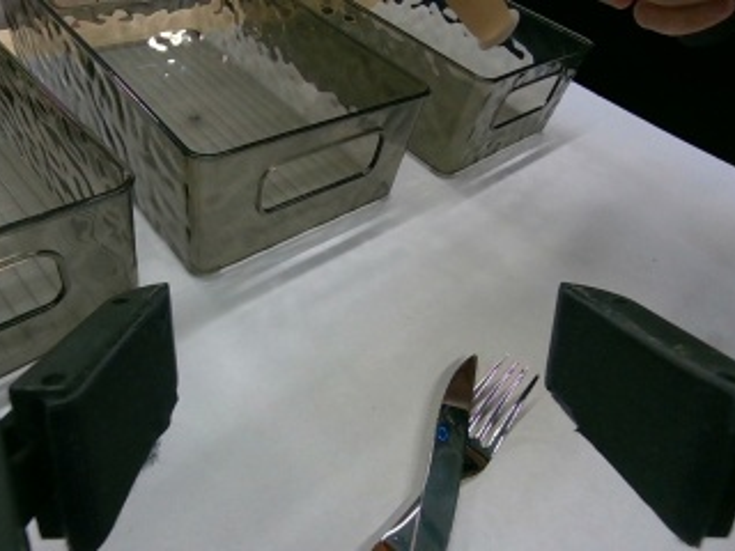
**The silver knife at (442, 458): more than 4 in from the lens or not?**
yes

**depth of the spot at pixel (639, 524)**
8.8 in

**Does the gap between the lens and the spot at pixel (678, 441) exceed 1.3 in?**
yes

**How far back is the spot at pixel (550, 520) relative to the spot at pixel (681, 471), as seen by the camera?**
5.6 in

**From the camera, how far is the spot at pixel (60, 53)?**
10.4 in

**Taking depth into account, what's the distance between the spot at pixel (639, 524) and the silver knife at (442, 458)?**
3.6 in

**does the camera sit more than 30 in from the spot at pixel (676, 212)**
no

